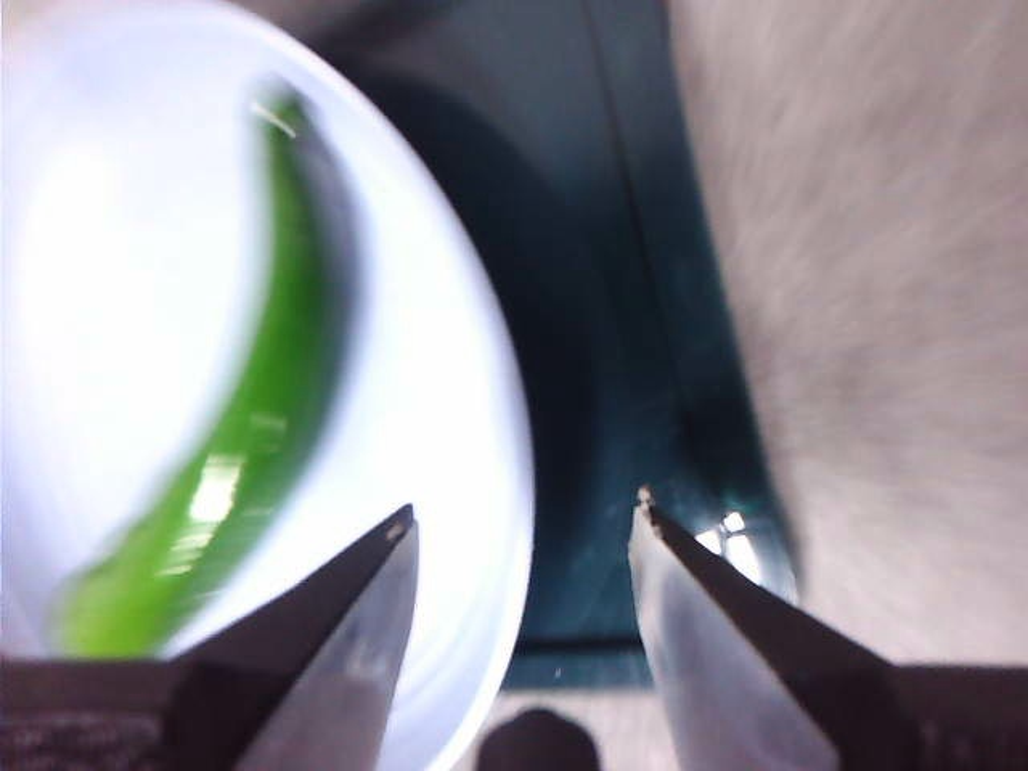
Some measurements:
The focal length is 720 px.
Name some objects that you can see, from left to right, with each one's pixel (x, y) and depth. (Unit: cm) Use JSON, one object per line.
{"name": "white plate", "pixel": [134, 236], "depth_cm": 21.0}
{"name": "green chili pepper", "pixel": [216, 506], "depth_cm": 17.5}
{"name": "dark green tray", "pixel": [553, 129], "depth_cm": 15.0}

